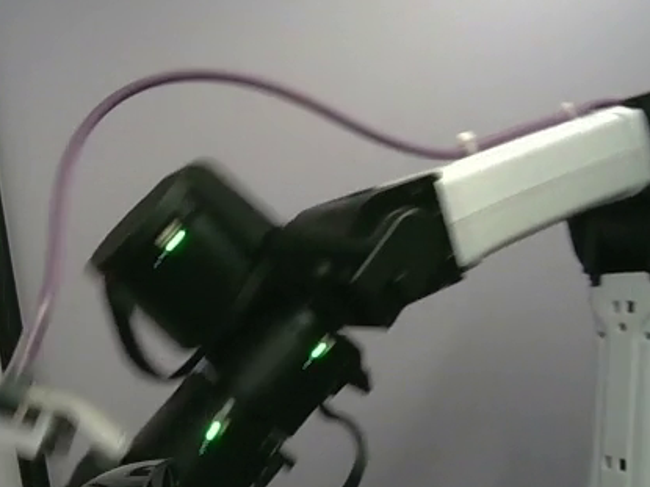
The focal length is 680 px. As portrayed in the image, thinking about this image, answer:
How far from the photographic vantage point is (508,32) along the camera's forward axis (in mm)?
777

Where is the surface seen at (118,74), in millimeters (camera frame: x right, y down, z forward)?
(-277, -226, 900)

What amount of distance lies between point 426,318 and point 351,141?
226mm

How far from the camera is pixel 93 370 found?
36.40 inches

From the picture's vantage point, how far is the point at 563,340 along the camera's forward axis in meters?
0.769

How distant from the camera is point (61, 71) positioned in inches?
36.32

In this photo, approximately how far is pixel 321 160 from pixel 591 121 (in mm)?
446

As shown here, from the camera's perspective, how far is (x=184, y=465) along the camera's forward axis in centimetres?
27.5

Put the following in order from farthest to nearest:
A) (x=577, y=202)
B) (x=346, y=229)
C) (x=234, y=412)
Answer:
(x=577, y=202) > (x=346, y=229) > (x=234, y=412)

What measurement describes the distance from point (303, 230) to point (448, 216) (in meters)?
0.073

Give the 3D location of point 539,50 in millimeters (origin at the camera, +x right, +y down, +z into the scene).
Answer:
(226, -204, 770)

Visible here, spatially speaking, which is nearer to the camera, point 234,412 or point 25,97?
point 234,412

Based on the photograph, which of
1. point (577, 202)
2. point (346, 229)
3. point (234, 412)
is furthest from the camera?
point (577, 202)

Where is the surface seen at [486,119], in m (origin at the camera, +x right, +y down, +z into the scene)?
(0.175, -0.135, 0.785)

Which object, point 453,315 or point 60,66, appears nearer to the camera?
point 453,315

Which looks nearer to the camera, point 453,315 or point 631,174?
point 631,174

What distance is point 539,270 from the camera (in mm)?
774

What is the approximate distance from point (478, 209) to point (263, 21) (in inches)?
22.43

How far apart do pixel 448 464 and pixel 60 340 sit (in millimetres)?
554

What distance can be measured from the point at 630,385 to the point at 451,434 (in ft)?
1.239

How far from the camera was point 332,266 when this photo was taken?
31.1 cm

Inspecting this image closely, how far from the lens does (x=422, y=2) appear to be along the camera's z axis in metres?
0.799

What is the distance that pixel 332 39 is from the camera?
82.6 cm
